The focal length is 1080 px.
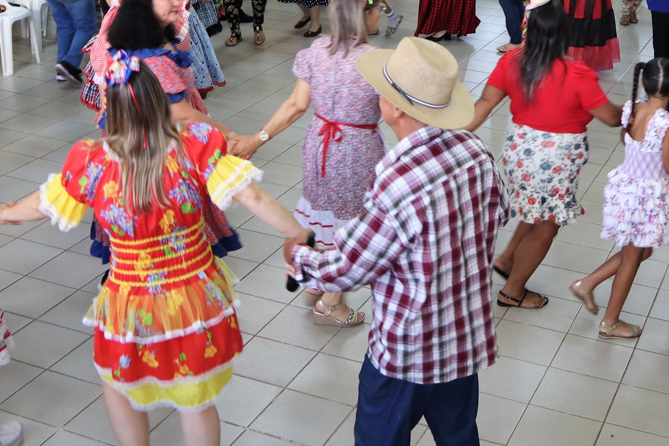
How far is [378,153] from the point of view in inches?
181

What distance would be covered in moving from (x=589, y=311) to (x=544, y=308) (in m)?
0.21

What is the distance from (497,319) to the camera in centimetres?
493

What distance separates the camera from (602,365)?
181 inches

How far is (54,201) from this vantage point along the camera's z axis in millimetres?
3158

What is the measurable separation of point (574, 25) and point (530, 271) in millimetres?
3257

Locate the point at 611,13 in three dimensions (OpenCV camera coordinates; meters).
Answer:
(2.03, -1.53, 7.69)

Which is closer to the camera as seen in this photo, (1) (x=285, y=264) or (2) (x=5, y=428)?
(2) (x=5, y=428)

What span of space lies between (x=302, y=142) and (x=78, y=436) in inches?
121

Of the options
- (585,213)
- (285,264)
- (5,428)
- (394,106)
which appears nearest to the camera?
(394,106)

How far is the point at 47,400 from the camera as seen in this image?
436 centimetres

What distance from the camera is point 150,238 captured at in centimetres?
316

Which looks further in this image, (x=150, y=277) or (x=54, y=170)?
(x=54, y=170)

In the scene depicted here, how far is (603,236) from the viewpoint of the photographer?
4604 millimetres

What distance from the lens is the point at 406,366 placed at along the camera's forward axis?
302 cm

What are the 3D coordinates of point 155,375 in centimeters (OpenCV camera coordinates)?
(-52, 45, 334)

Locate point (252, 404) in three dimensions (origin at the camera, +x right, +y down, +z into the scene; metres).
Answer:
(-0.31, 0.69, 4.32)

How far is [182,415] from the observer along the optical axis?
3.48 meters

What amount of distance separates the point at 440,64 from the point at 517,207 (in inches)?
69.9

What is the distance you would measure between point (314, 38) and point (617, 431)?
5675 millimetres

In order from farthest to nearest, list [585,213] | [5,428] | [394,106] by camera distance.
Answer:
[585,213] → [5,428] → [394,106]

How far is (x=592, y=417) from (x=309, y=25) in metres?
6.07

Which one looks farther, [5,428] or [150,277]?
[5,428]
